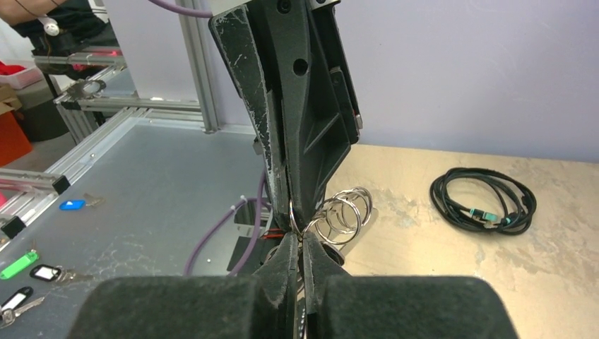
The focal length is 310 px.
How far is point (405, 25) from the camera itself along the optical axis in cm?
58.0

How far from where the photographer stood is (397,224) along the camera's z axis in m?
0.537

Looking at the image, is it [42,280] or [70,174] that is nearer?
[42,280]

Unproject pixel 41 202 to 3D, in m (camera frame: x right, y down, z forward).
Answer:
(-0.501, 0.054, 0.576)

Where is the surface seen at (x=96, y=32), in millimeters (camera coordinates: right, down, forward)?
(-1067, -723, 1548)

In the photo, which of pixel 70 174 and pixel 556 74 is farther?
pixel 70 174

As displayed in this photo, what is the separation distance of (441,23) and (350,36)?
0.557ft

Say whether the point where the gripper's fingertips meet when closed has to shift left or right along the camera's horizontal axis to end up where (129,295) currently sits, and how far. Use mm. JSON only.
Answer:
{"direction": "left", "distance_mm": 17}

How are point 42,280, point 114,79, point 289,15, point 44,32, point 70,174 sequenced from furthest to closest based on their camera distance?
point 44,32
point 114,79
point 70,174
point 42,280
point 289,15

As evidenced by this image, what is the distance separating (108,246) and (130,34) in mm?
602

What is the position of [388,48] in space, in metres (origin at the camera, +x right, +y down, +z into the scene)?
(0.166, -0.251, 0.610)

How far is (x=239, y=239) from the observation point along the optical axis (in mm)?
508

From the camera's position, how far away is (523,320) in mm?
406

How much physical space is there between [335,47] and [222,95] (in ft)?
1.961

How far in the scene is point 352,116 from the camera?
19.6cm

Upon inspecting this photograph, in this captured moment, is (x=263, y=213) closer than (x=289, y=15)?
No

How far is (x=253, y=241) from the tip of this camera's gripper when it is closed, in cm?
37.4

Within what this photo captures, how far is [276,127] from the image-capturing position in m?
0.157

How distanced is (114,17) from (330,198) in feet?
2.430

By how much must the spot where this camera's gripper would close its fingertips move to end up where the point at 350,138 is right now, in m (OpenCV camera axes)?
(0.031, -0.050, 0.055)

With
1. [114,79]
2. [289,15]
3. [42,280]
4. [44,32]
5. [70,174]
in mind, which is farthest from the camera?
[44,32]

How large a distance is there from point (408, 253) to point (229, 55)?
1.418 feet

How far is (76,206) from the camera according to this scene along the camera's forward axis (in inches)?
22.20

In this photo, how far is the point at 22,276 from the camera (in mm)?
459

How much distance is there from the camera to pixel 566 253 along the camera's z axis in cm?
48.6

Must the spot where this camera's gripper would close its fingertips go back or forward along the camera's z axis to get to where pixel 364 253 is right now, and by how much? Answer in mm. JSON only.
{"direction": "forward", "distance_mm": 344}

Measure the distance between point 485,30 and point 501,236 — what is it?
1.233 feet
